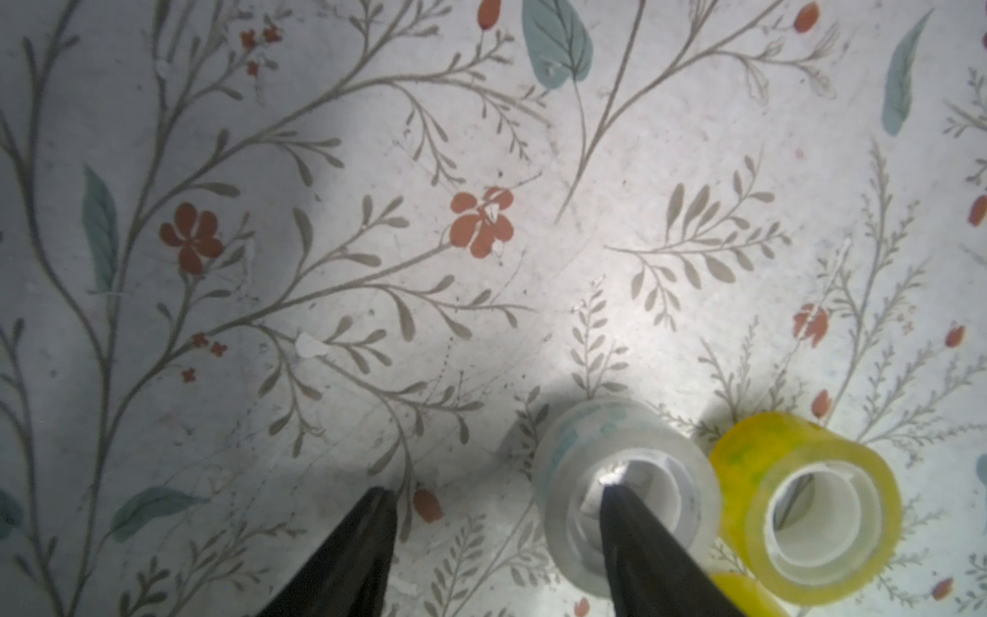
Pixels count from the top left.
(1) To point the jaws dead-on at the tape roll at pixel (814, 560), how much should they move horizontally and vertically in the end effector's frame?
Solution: 9.5 centimeters to the right / 2.0 centimeters down
